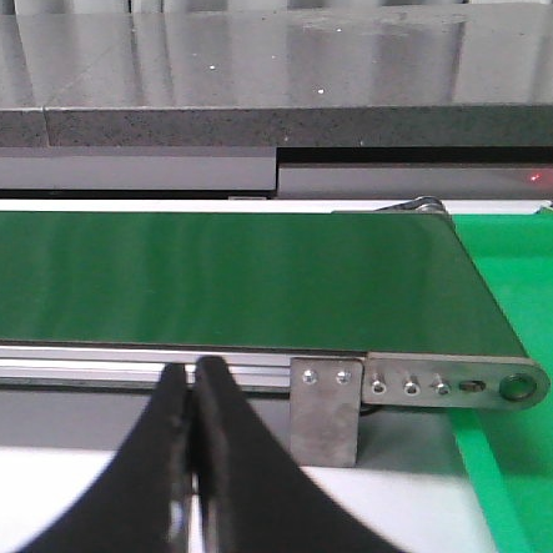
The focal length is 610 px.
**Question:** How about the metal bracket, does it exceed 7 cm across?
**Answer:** No

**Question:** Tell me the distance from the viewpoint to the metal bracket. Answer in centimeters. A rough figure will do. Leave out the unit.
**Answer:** 30

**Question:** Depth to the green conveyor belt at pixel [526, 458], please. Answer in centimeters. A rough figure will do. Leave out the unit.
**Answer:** 32

